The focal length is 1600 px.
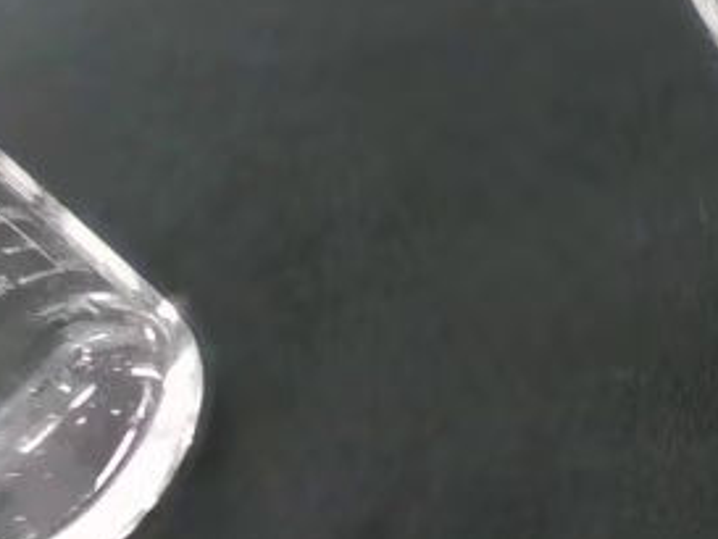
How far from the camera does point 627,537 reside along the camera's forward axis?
242mm

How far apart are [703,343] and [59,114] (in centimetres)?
20.2

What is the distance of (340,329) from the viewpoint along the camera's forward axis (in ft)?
0.992

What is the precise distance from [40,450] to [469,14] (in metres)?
0.125

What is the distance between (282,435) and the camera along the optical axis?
294 millimetres

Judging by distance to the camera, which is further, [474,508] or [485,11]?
[485,11]

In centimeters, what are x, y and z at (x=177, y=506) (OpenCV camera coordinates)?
(-3.3, 4.3, 29.8)

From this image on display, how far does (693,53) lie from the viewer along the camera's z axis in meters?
0.294

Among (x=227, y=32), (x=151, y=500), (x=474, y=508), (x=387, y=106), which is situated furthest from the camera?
(x=227, y=32)

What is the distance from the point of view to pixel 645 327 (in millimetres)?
263

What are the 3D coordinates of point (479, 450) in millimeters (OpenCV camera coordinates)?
(20, 30, 267)

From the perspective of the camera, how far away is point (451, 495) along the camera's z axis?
265 millimetres

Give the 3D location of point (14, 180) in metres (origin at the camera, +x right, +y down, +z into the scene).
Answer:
(-0.060, -0.016, 0.286)

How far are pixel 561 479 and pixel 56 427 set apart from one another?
0.327 feet

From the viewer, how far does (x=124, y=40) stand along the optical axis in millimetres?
406

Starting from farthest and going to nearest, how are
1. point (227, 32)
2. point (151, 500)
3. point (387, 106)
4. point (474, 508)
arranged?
point (227, 32) → point (387, 106) → point (151, 500) → point (474, 508)

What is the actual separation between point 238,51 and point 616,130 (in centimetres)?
11.5

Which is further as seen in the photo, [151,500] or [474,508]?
[151,500]

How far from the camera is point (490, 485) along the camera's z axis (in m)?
0.262

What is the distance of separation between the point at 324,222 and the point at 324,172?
1.4 centimetres

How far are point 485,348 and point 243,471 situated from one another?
50 millimetres

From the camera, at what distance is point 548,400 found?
0.870ft

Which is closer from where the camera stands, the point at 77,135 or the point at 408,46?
the point at 408,46
